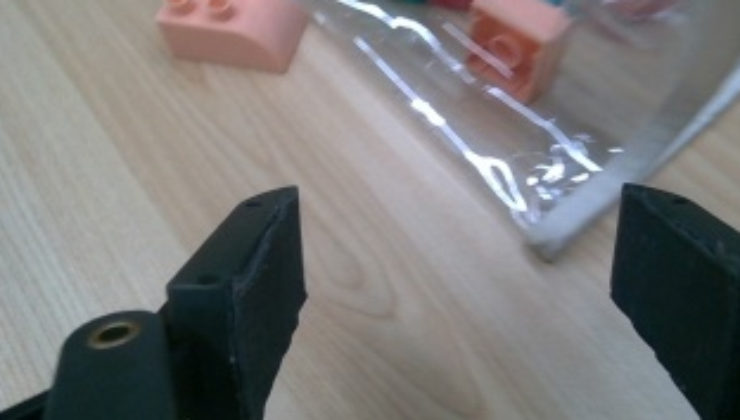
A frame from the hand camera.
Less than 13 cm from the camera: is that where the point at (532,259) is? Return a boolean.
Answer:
false
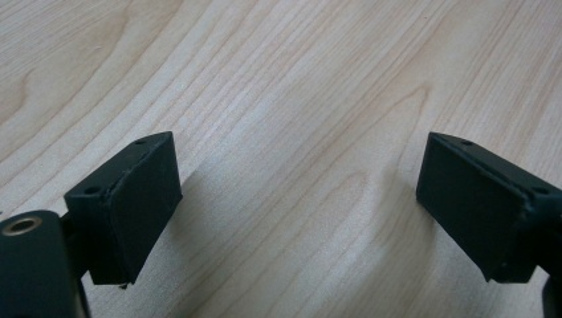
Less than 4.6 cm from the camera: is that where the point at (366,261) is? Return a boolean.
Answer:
false
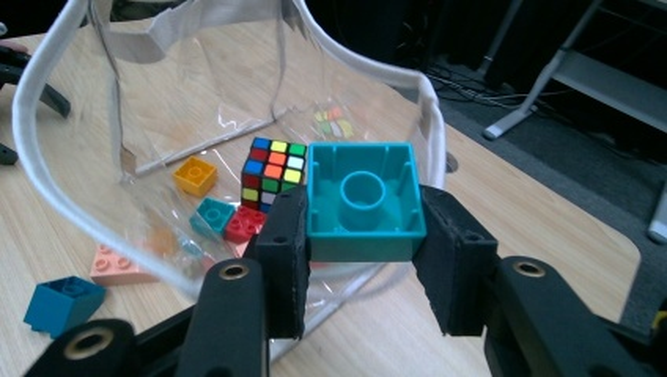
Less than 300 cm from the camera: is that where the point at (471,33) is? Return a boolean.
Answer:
true
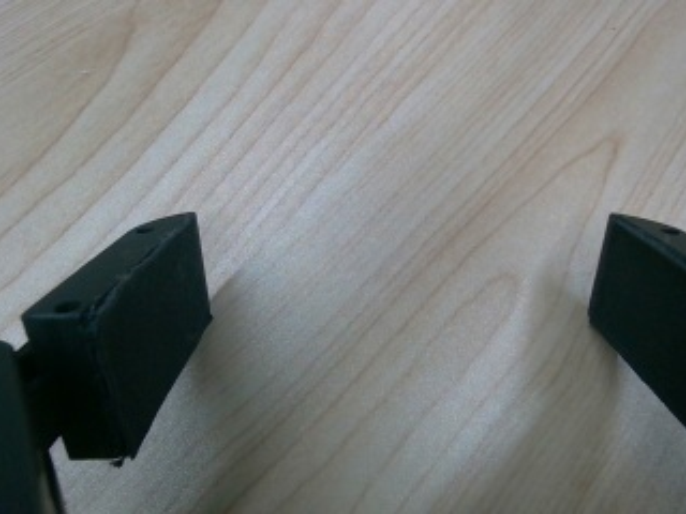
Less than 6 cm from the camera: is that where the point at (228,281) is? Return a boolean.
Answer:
false
